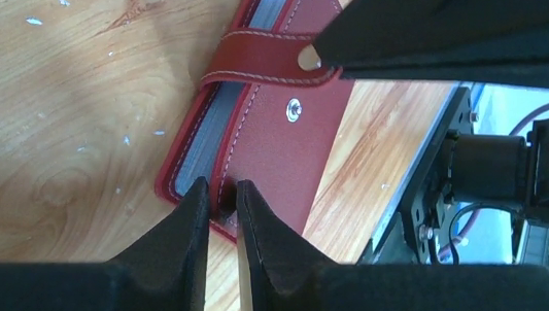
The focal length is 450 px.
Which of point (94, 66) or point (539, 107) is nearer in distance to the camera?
point (94, 66)

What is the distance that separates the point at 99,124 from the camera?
13.1 cm

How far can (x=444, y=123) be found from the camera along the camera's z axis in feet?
1.41

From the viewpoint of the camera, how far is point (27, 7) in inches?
4.31

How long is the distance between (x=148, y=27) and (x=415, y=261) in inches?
12.74

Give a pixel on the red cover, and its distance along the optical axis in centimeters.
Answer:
[278,127], 16.4 centimeters

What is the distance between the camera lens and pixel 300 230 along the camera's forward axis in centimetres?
19.1

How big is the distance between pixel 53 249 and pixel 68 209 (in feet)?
0.04

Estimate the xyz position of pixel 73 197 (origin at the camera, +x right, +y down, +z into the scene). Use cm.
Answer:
(-5.9, 1.2, 12.6)

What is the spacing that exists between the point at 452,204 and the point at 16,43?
399mm

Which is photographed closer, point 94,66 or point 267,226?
point 267,226

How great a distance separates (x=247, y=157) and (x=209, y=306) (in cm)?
6.9

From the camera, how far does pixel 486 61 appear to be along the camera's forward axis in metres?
0.11

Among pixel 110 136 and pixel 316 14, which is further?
pixel 316 14

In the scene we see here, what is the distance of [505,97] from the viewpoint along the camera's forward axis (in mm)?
694

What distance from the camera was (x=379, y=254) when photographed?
1.084 ft

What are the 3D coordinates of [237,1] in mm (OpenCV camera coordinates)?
(-16, -63, 180)

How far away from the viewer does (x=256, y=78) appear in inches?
5.77
